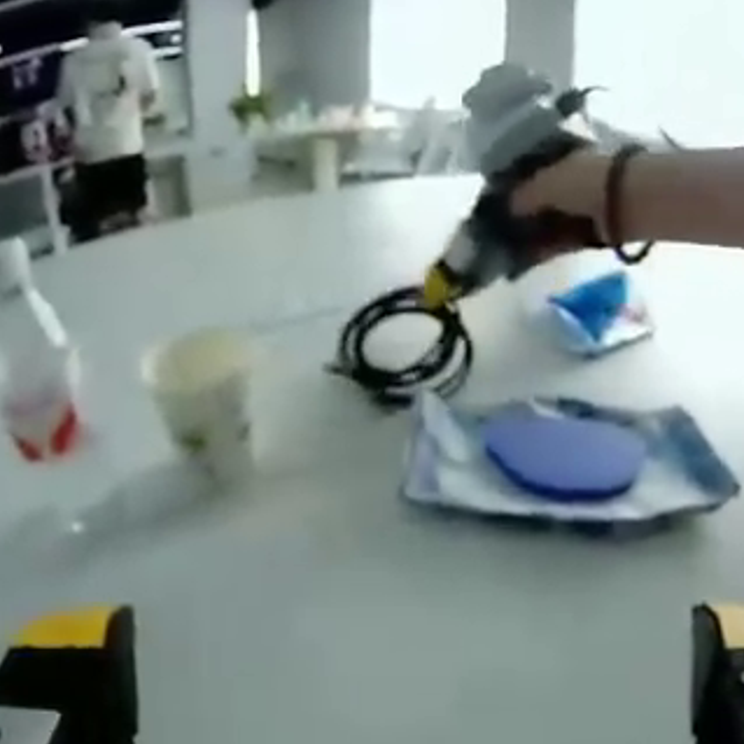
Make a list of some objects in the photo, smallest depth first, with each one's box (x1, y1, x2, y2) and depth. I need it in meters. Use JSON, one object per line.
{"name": "black bracelet", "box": [602, 142, 653, 266], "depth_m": 0.243}
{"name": "small blue package", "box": [401, 392, 739, 534], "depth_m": 0.286}
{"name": "paper cup", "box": [142, 329, 252, 483], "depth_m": 0.290}
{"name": "blue oval object", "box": [483, 410, 646, 501], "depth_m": 0.299}
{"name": "coiled black cable", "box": [329, 287, 473, 408], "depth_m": 0.392}
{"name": "small blue package", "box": [548, 271, 653, 357], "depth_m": 0.472}
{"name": "green potted plant", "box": [229, 89, 271, 131], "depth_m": 2.940}

